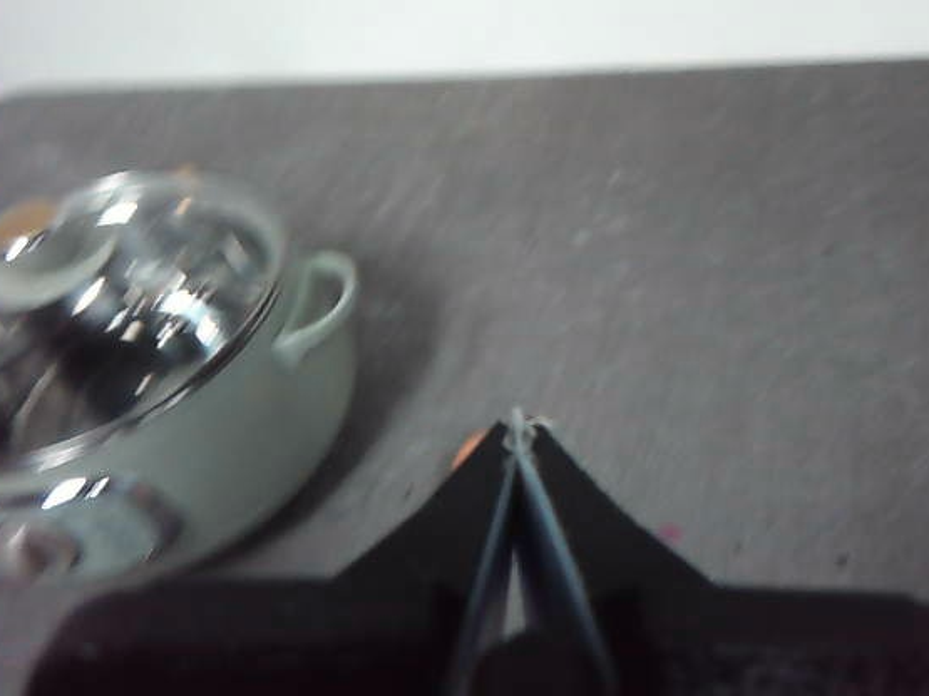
Question: If this photo were mirrored left to right, would the lid end up on the right half?
Answer: Yes.

Question: If you ran np.fliplr on the photo, which side would the lid appear on, right or left?
Answer: Right.

